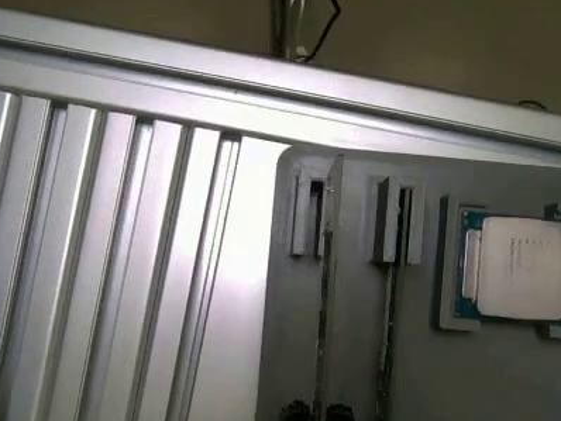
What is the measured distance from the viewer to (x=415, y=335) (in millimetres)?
239

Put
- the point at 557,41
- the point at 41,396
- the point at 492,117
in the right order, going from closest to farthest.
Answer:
the point at 41,396 → the point at 492,117 → the point at 557,41

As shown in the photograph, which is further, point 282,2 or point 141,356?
point 282,2

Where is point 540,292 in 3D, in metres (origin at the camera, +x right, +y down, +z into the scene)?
(0.108, 0.034, 0.230)

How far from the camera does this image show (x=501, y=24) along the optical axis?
1151 millimetres

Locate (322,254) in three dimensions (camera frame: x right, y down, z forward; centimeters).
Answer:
(1.7, 1.9, 23.4)

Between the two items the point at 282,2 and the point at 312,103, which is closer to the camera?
the point at 312,103

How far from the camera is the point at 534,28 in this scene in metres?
1.153

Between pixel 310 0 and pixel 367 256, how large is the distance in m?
0.991

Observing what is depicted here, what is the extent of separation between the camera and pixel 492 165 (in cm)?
25.1

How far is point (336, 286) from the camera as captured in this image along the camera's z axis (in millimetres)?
240

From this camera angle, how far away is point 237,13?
1.108m

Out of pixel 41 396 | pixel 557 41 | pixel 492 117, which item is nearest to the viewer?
pixel 41 396

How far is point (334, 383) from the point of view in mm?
235

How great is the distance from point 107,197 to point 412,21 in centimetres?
102.3

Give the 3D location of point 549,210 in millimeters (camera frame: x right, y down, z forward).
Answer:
(117, 0, 243)

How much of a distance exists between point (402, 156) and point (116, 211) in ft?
0.428

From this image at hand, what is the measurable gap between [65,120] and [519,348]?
226 mm

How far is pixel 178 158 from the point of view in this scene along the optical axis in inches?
9.99

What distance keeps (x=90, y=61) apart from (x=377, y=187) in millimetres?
145

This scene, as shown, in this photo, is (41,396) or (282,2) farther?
(282,2)

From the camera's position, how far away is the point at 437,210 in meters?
0.245

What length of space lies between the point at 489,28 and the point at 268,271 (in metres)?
1.071
